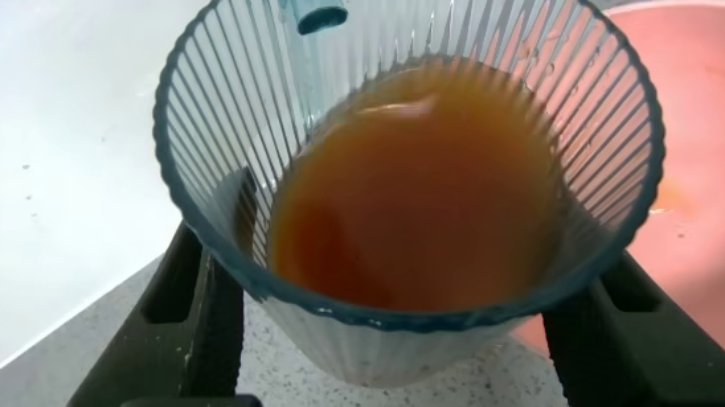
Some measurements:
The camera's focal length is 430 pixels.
So is the spot at pixel (110, 251) further from the camera than 50 cm, would you say? (Y/N)
N.
Need depth of the spot at pixel (132, 62) from the camera. (Unit: centimetres) A rough figure will do. Leave out the unit.
23
Work out how far the spot at pixel (643, 377) is from the camera's viewpoint. (Unit: centimetres) A rough figure will do. Leave out the unit.
7
Please give distance of the spot at pixel (593, 329) from the spot at pixel (110, 251). (Unit: centimetres) A rough figure will do. Leave out the unit.
41
camera to the spot at pixel (593, 329) distance pls
(Unit: centimetres) A rough figure will do. Leave out the unit.
8
